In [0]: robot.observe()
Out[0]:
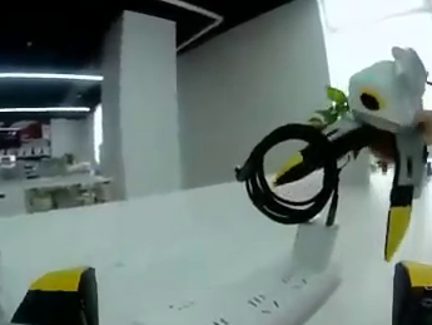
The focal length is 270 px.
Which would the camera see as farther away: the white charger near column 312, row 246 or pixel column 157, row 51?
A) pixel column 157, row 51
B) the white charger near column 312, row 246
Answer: A
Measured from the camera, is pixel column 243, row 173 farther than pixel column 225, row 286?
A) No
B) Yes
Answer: B
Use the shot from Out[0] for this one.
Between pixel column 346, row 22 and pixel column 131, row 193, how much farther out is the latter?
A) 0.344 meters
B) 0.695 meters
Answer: B
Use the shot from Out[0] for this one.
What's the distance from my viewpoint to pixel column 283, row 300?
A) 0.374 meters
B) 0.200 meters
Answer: B
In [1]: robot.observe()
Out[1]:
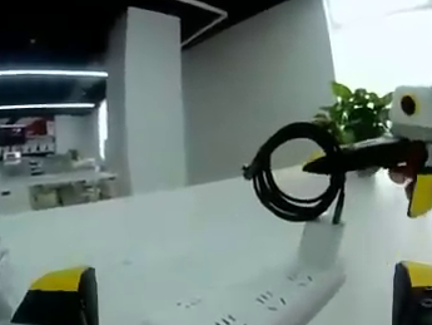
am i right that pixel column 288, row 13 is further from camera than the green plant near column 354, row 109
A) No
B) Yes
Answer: B
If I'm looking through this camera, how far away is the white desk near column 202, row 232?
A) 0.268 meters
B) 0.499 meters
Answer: B
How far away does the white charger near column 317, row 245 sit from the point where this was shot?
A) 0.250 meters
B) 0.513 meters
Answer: A
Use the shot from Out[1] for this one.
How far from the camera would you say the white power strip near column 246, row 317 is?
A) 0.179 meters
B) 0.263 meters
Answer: A
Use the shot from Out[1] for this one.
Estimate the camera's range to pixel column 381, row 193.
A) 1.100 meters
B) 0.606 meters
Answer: B
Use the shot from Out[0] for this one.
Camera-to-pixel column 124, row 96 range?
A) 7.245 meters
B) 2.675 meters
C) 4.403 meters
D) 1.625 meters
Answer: B
